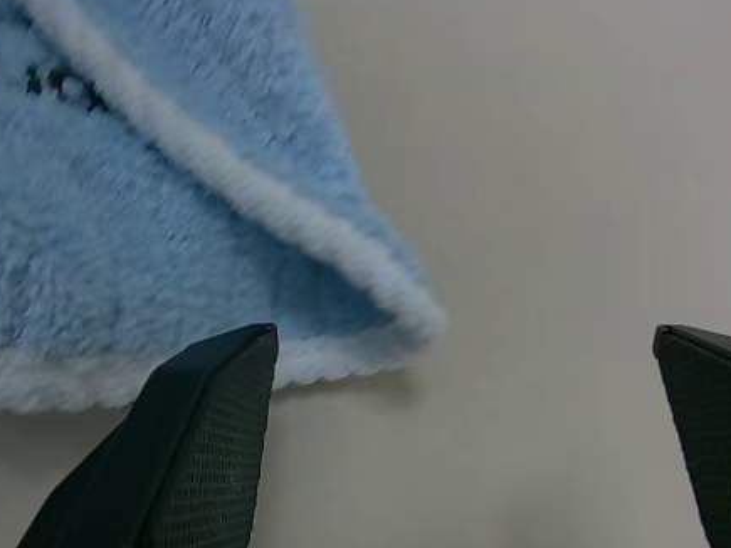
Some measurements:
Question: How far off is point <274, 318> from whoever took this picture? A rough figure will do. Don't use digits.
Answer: Twelve centimetres

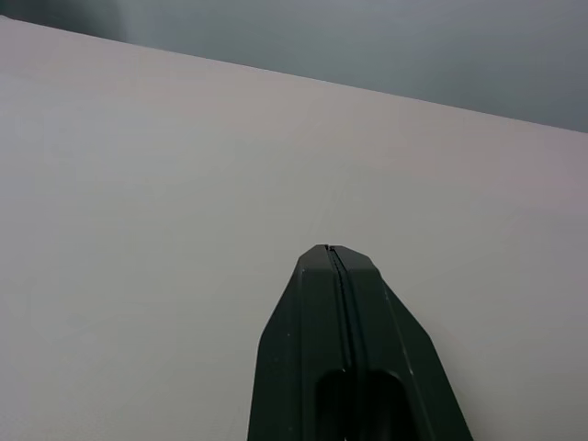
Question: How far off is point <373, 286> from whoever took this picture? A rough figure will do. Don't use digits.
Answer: Seven centimetres

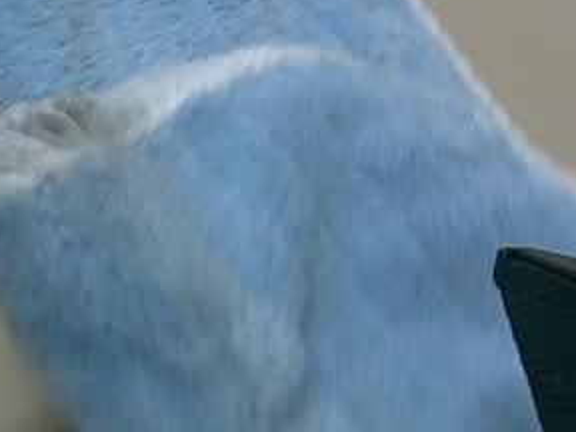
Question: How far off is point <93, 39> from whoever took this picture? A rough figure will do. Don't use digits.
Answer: Fifteen centimetres

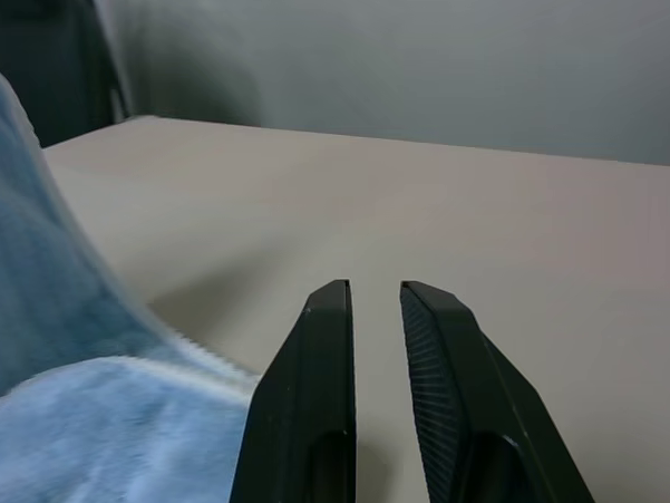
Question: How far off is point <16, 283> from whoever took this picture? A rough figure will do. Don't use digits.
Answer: Eighteen centimetres

